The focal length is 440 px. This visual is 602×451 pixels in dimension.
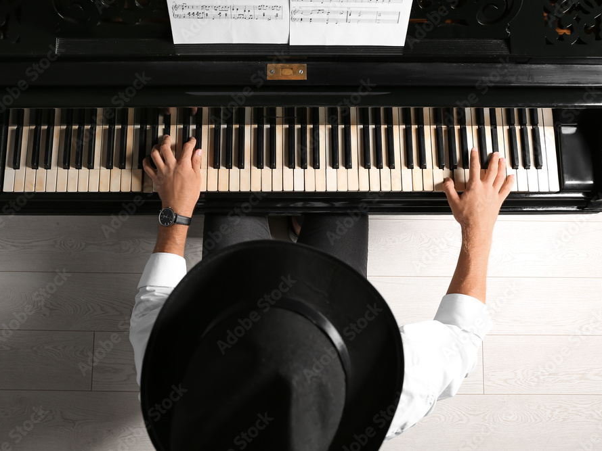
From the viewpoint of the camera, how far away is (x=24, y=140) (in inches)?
49.1

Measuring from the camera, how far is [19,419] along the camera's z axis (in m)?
1.70

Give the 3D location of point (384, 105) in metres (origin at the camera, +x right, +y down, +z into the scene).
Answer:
(0.22, -0.32, 1.16)

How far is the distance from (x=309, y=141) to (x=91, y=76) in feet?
1.96

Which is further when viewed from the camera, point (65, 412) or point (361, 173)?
point (65, 412)

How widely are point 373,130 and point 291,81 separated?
296 millimetres

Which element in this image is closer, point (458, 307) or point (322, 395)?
point (322, 395)

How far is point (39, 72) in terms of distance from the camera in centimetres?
110

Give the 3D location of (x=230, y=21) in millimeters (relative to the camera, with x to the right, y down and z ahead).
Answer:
(-172, -496, 1068)

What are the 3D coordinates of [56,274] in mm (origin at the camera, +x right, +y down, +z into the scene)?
(-992, 201, 1761)

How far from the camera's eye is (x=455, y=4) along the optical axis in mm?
1149

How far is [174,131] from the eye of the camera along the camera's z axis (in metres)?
1.26

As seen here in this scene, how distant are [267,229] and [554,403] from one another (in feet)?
4.41

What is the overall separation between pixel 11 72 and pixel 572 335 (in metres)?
2.13

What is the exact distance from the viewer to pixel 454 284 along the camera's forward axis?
1.22m

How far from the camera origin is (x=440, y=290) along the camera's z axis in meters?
1.81

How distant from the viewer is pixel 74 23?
1101mm

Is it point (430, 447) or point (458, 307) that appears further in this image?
point (430, 447)

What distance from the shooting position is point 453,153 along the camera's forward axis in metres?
1.28

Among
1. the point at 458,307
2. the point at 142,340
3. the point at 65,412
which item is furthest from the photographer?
the point at 65,412

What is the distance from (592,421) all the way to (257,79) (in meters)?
1.83

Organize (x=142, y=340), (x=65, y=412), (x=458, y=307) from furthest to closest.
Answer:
(x=65, y=412) → (x=458, y=307) → (x=142, y=340)

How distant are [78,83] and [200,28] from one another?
0.34m
